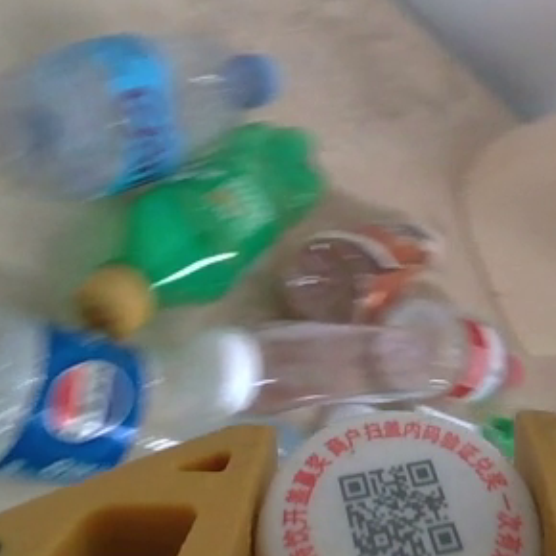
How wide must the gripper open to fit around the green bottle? 5.6 centimetres
